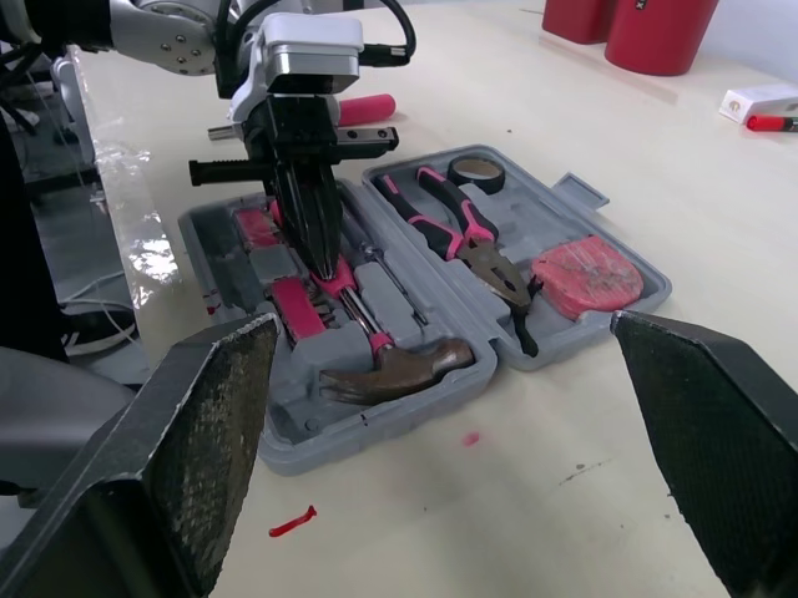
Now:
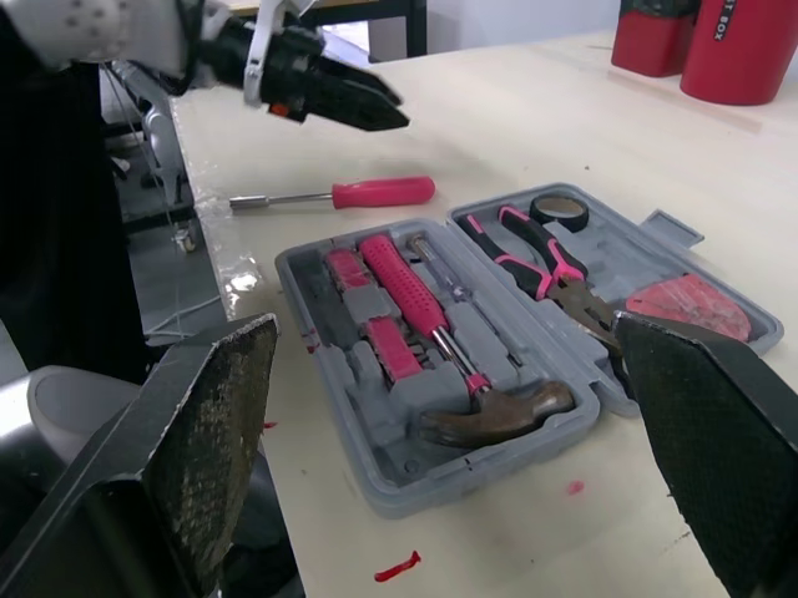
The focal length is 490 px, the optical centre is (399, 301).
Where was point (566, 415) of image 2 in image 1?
[465, 370]
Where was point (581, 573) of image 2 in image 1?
[471, 518]
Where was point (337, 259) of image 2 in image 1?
[245, 219]
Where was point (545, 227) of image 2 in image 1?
[461, 188]
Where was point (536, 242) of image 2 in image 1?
[451, 203]
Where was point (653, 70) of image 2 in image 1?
[581, 37]
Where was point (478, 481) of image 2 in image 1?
[374, 436]
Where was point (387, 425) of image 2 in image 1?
[288, 384]
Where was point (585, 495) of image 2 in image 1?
[480, 445]
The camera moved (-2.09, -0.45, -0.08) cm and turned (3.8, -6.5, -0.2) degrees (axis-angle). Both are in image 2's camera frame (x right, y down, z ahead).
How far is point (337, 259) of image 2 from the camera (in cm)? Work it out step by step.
In image 1: (245, 219)
Lens distortion: small
Without the rotation = (245, 219) rotated by (-3.8, 6.5, 0.2) degrees = (306, 254)
Shift in x = 306 − 337 = -31 px
Pixels from centre = 306 − 399 = -93 px
Depth = (focal length × move right − pixels from centre × move ahead) ÷ shift = (490 × (-2.09) − (-93) × (-0.08)) ÷ (-31) = (-1024.1 − 7.44) ÷ (-31) = -1031.54 ÷ (-31) = 33.3 cm
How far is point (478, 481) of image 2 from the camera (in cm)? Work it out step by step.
In image 1: (374, 436)
Lens distortion: small
Without the rotation = (374, 436) rotated by (-3.8, 6.5, 0.2) degrees = (429, 472)
Shift in x = 429 − 478 = -49 px
Pixels from centre = 429 − 399 = 30 px
Depth = (focal length × move right − pixels from centre × move ahead) ÷ shift = (490 × (-2.09) − 30 × (-0.08)) ÷ (-49) = (-1024.1 − (-2.4)) ÷ (-49) = -1021.7 ÷ (-49) = 20.9 cm
